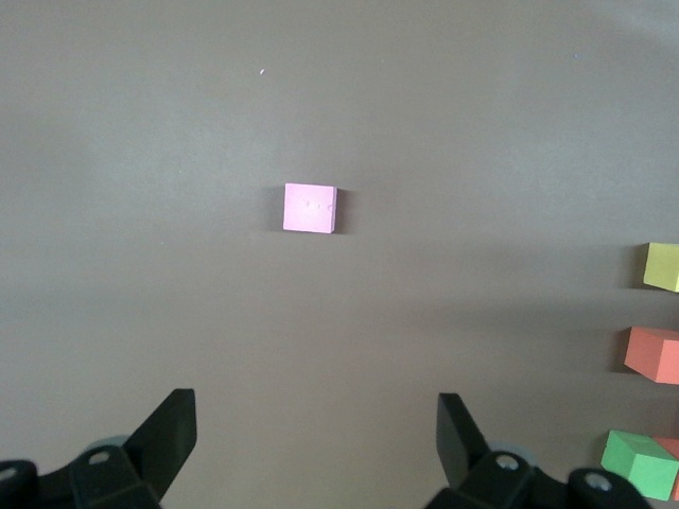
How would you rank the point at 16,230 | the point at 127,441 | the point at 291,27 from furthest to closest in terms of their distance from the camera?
the point at 16,230 → the point at 291,27 → the point at 127,441

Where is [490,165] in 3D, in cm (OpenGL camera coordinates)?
(20.6, 12.9, -57.1)

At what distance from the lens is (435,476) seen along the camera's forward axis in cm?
63.5

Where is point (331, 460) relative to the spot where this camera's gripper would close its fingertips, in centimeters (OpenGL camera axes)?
(-0.7, -25.2, -47.3)

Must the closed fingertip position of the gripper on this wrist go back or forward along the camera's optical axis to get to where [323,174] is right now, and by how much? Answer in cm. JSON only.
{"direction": "forward", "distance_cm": 41.6}

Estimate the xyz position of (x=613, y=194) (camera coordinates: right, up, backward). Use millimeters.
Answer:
(379, 90, -570)

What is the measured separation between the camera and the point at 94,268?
608mm

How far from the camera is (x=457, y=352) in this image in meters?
0.608

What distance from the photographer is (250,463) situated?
64.3 centimetres

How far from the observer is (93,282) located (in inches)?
24.06

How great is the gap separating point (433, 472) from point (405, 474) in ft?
0.141

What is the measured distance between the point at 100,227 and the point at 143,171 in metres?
0.107

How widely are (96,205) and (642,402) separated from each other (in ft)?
2.821

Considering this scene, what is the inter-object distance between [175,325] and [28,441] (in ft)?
1.036

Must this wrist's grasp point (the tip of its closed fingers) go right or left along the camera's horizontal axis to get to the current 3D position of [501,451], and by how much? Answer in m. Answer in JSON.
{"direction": "right", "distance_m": 0.053}

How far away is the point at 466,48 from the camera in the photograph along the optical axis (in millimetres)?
551

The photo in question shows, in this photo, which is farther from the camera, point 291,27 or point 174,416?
point 291,27

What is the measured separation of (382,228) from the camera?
58.7 cm

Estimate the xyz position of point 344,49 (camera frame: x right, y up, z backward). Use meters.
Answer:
(0.002, 0.285, -0.556)

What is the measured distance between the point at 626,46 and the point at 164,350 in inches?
30.65

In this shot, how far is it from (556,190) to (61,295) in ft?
2.432

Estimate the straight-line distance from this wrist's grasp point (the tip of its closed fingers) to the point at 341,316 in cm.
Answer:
44.3

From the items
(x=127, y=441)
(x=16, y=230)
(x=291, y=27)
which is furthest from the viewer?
(x=16, y=230)

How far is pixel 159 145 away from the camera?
581mm

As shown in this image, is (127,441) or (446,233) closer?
(127,441)

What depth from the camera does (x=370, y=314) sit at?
60.4 centimetres

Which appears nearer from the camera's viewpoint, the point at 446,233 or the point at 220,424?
the point at 446,233
